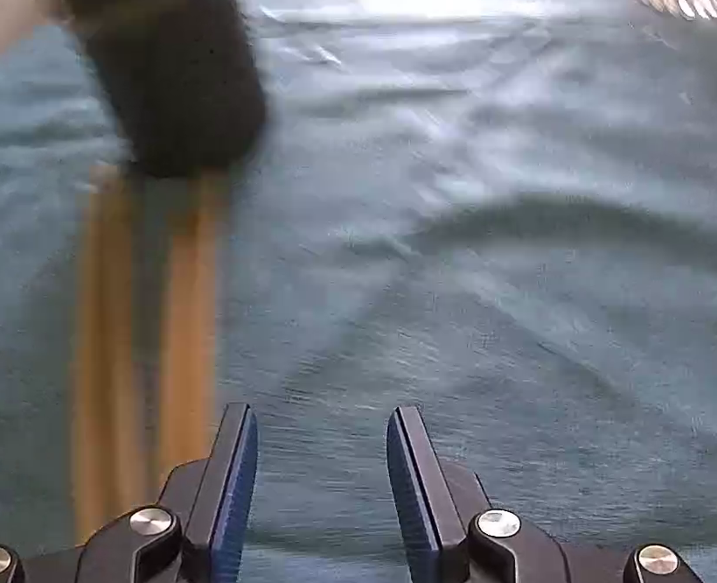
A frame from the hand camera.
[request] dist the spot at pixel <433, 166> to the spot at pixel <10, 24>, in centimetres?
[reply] approx 133.6 centimetres
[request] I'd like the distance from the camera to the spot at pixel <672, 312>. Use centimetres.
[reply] About 15.2 centimetres.
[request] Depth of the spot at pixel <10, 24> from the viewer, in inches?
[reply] Depth: 39.6 inches.
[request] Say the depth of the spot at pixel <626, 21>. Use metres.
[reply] Estimated at 0.282 metres.
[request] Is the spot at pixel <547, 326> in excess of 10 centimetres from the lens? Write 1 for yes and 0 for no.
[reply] 1
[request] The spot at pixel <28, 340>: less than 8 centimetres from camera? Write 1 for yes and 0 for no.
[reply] 0
